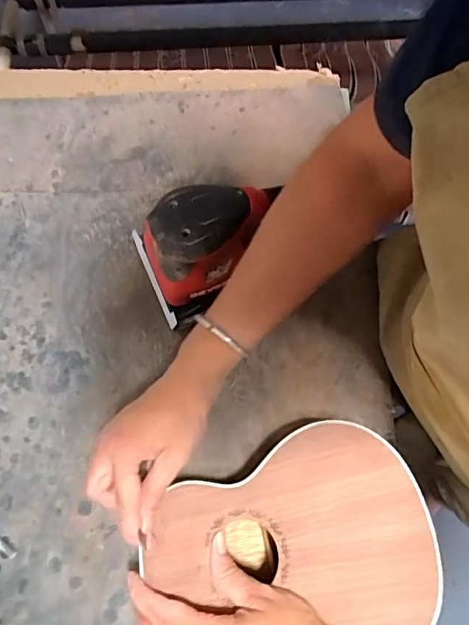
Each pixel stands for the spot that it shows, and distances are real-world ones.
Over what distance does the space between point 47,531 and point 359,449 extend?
0.30 m

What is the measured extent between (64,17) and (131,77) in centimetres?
76.1

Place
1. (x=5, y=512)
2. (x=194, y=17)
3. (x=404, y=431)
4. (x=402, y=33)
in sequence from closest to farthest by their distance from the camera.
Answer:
(x=5, y=512) < (x=404, y=431) < (x=402, y=33) < (x=194, y=17)

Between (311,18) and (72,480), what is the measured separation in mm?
1352

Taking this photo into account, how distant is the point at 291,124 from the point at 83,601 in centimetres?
58.0

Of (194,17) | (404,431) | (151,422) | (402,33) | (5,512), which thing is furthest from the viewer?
(194,17)

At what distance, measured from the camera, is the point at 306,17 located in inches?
50.96

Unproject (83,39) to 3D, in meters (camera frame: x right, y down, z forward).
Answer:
(-0.329, -0.597, 1.011)

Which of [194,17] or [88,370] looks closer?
[88,370]

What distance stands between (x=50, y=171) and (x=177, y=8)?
77.0 cm

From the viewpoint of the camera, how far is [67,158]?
0.60 meters

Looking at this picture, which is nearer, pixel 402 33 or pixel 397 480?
pixel 397 480

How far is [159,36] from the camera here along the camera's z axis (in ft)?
3.39

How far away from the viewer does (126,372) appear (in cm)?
51.7

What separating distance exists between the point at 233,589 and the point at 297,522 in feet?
0.23

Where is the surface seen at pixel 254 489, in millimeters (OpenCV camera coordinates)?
(17, 150, 419)

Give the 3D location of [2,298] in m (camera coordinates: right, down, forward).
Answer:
(-0.259, -0.016, 0.532)

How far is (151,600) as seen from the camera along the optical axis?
0.38 metres

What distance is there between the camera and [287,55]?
4.772 ft

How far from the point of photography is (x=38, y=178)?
590mm

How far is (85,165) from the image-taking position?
60.0 cm

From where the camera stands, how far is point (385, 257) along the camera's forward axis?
536 mm

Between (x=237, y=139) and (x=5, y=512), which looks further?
(x=237, y=139)
